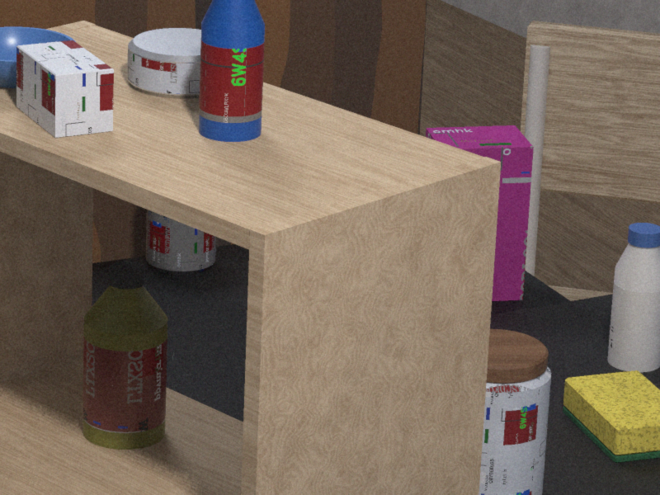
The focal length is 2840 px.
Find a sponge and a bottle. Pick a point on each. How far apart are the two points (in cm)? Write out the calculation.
Sponge: at (616, 413), depth ≈ 239.4 cm
Bottle: at (124, 364), depth ≈ 230.4 cm
Gap across the image ≈ 41.0 cm
Depth gap = 239.4 - 230.4 = 9.0 cm
Total distance = √(gap across the image² + depth gap²) = √(41.0² + 9.0²) = 42.0 cm
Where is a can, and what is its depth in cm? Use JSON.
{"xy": [166, 63], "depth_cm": 221.6}
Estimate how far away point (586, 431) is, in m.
2.43
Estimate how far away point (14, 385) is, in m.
2.44
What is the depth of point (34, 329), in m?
2.46
